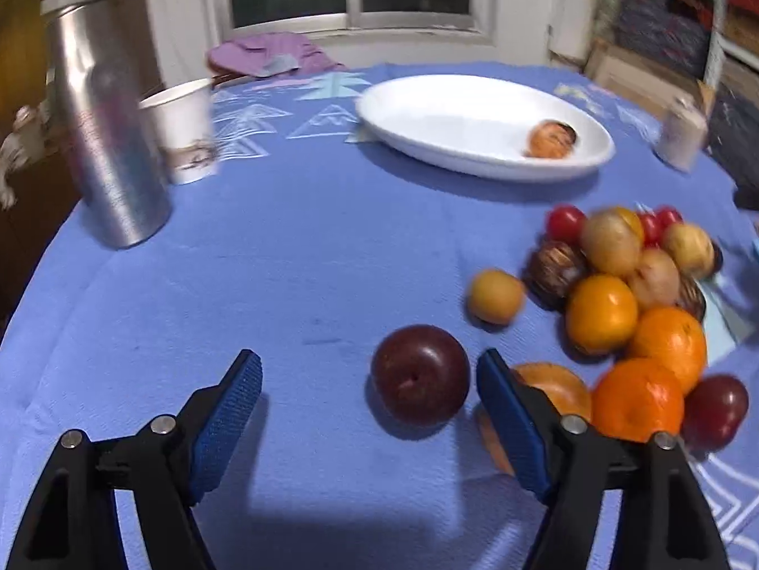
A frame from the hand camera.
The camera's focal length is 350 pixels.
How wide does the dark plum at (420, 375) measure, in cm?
3.4
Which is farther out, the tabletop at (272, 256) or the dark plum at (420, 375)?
tabletop
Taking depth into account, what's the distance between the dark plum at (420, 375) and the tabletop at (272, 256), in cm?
12.9
